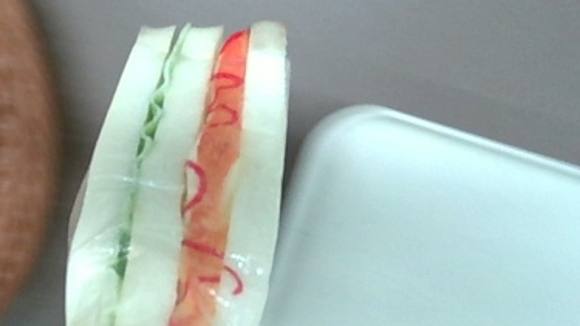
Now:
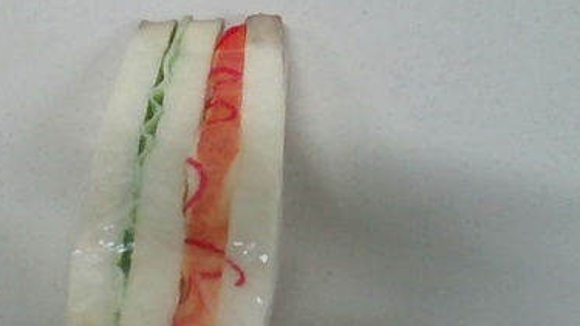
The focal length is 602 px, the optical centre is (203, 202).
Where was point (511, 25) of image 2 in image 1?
out of view
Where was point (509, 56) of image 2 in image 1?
out of view
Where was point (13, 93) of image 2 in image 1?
out of view
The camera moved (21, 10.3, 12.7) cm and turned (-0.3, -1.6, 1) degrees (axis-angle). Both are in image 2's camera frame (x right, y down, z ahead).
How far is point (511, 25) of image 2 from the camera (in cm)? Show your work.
Match in image 1: out of view, so can't triangulate
Depth by eye ≈ 18.3 cm
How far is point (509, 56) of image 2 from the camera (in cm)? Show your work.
Match in image 1: out of view, so can't triangulate
Depth by eye ≈ 18.5 cm
